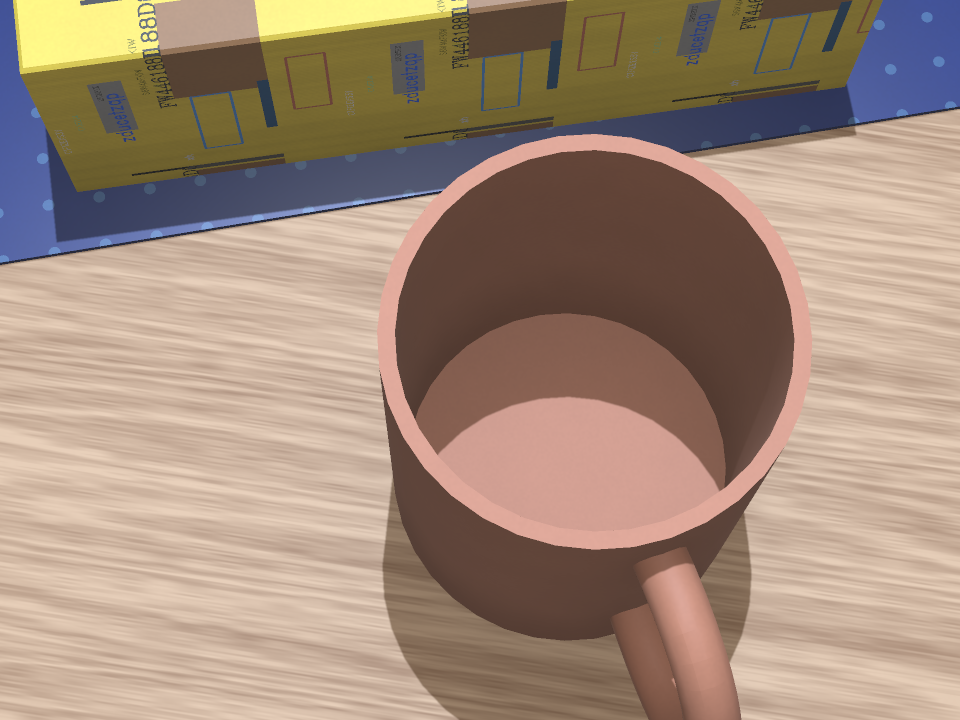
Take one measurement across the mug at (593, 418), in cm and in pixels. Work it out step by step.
Actual size: about 6.7 cm
Endpoints: (380, 376), (778, 456)
Size in the image = sqrt((778 - 380)^2 + (456 - 376)^2) = 406 px
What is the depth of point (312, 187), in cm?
44.6
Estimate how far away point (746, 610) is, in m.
0.421
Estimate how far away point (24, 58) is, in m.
0.386
